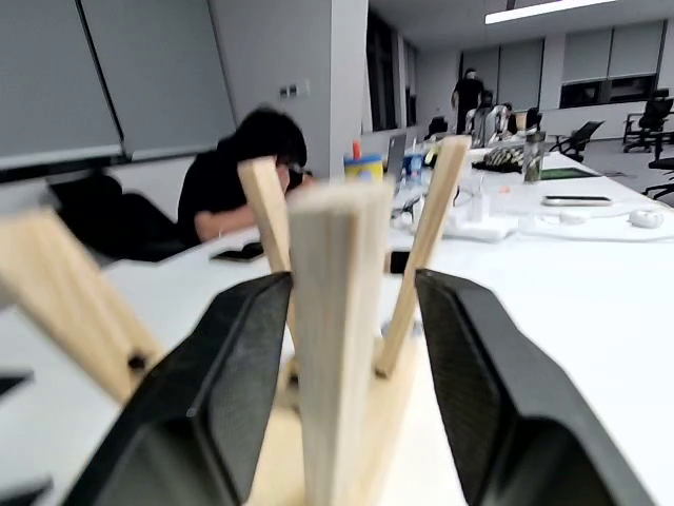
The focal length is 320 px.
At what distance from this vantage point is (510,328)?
62mm

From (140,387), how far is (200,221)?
1.001 metres

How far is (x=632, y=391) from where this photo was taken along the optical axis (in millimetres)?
295

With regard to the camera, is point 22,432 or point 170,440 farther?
point 22,432

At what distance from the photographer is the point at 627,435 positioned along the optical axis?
10.04 inches

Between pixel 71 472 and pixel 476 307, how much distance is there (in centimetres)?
38.1

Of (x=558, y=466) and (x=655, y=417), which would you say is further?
(x=655, y=417)

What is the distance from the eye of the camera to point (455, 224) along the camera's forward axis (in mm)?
729

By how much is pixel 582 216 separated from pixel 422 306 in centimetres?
88.5

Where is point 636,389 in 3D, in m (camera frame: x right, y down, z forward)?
(0.277, 0.114, 0.297)

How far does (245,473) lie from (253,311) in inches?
1.31

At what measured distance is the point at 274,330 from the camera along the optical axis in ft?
0.267

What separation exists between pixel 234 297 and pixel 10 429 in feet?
1.462

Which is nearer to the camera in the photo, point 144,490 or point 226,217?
point 144,490

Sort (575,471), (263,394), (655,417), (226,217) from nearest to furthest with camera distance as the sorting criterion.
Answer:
1. (575,471)
2. (263,394)
3. (655,417)
4. (226,217)

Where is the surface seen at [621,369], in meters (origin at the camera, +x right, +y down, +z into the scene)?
(0.284, 0.103, 0.322)

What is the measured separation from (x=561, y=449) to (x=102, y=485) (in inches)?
2.62

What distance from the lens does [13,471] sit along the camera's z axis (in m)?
0.278

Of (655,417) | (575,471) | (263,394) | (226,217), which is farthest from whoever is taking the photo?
(226,217)

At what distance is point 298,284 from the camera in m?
0.101

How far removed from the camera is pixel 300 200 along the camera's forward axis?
0.311ft

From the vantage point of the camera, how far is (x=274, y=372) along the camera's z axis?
82mm

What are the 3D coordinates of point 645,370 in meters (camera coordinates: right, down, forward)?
(0.305, 0.103, 0.317)
